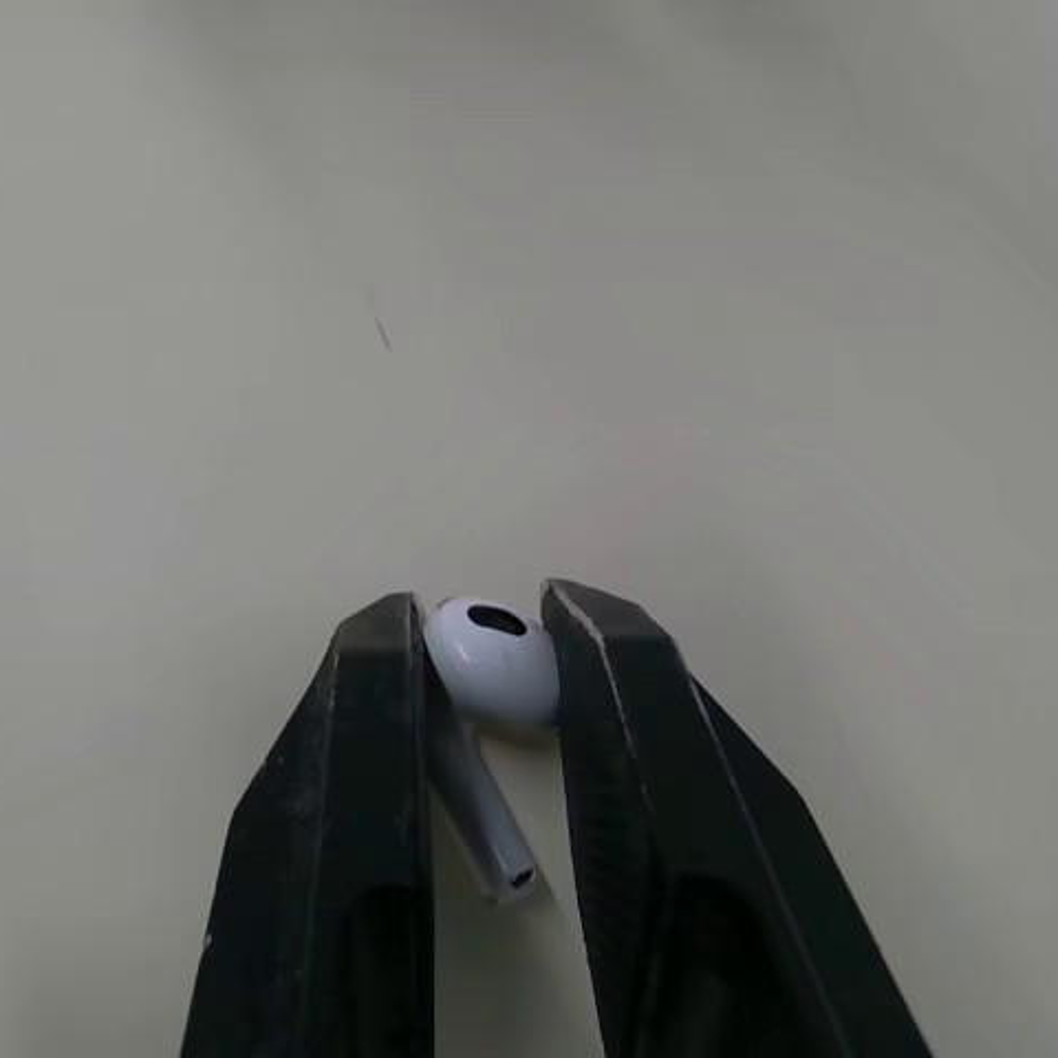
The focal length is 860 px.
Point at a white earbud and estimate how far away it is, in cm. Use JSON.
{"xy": [490, 655], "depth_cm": 8.9}
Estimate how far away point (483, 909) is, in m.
0.088
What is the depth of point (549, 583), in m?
0.097
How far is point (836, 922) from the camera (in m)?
0.058
